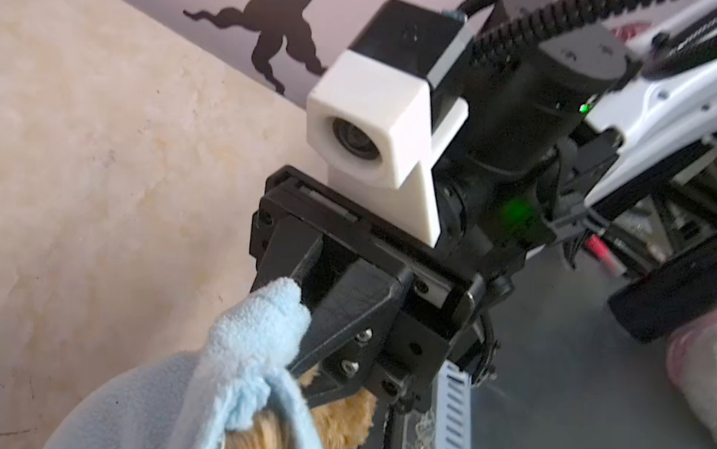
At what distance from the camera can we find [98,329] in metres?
0.356

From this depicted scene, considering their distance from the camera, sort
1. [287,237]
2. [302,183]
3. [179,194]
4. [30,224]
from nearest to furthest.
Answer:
[287,237], [302,183], [30,224], [179,194]

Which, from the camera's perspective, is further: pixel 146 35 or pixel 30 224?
pixel 146 35

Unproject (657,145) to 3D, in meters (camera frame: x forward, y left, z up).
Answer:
(0.415, -0.201, 0.051)

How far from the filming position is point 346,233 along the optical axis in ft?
0.680

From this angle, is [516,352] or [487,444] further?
[516,352]

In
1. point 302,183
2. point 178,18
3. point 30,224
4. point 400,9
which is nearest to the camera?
point 400,9

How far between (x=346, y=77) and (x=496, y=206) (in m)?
0.192

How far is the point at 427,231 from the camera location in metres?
0.208

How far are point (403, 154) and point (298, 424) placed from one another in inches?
3.12

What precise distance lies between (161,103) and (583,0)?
48.8 cm

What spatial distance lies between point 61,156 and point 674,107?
469mm

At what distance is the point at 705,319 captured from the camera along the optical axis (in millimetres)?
729

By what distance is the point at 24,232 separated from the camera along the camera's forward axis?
0.364 meters

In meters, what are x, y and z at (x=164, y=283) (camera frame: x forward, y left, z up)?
(0.414, 0.172, -0.049)

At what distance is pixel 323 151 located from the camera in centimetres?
17.0

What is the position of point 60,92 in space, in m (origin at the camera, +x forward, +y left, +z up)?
(0.474, 0.315, 0.134)

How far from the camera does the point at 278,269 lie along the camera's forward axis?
0.639 feet

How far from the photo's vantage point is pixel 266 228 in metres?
0.224

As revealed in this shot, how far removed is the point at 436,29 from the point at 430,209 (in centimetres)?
6.1

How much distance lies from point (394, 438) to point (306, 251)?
0.308 m

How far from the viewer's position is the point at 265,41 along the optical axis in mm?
728

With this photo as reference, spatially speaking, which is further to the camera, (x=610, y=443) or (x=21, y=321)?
(x=610, y=443)
